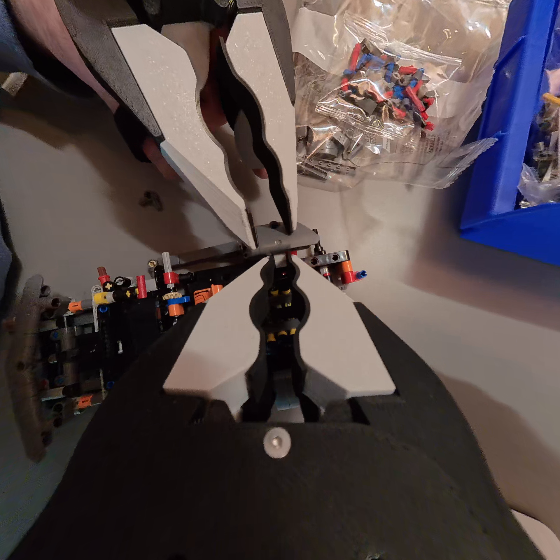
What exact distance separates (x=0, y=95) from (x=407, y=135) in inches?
13.90

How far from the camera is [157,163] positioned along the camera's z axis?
0.14 m

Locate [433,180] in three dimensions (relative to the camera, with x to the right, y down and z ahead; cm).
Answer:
(8.9, -5.8, 13.6)

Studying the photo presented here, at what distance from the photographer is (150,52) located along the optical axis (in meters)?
0.10

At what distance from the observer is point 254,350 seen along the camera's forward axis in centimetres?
7.4

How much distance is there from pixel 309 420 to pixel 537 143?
0.29 metres

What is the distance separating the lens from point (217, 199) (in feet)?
0.38

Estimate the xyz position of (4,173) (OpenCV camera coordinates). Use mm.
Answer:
(-232, -89, 198)

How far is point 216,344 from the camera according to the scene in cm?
7.6

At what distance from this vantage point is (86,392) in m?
0.16

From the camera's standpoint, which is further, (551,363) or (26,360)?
(551,363)

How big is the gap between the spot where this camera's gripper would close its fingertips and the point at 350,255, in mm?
75

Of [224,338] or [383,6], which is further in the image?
[383,6]

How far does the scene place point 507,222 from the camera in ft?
0.49

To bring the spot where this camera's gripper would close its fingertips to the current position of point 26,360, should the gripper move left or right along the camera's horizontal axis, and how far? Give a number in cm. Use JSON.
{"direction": "left", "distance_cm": 16.1}

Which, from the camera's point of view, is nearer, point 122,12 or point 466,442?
point 466,442

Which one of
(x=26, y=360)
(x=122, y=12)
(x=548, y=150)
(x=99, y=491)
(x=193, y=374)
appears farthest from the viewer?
(x=548, y=150)

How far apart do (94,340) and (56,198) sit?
13.4 cm

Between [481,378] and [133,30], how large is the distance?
299 millimetres

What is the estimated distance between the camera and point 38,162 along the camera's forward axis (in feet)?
0.66

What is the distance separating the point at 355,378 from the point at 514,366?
8.44 inches

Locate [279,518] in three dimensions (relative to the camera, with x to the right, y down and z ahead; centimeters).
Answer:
(0.0, 4.1, 4.0)

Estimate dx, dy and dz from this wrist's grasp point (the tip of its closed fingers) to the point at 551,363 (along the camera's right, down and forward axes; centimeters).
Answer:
(22.1, 8.3, 3.9)

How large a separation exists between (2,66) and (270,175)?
20.0cm

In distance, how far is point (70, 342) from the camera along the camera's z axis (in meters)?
0.17

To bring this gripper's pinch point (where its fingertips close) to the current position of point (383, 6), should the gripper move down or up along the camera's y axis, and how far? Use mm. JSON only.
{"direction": "up", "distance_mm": 219}

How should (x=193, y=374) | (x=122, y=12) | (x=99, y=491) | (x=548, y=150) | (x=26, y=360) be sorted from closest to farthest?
(x=99, y=491), (x=193, y=374), (x=122, y=12), (x=26, y=360), (x=548, y=150)
